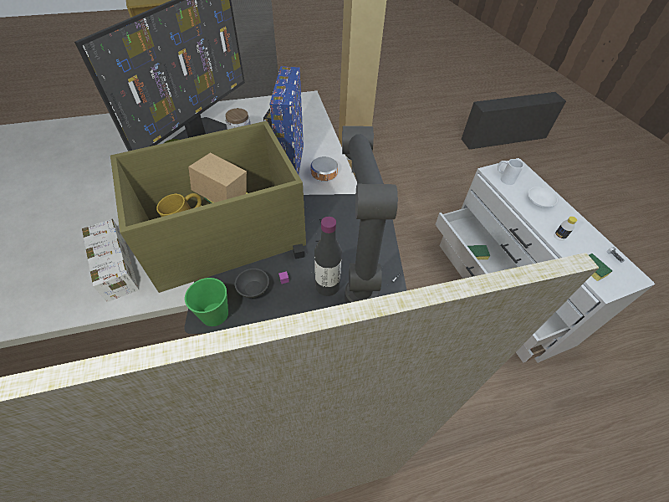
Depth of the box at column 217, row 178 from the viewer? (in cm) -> 83.4 cm
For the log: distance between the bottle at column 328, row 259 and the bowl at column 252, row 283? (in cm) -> 23.4 cm
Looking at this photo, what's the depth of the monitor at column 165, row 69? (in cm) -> 103.7 cm
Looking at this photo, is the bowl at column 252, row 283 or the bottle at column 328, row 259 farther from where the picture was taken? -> the bowl
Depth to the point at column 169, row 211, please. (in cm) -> 97.5 cm
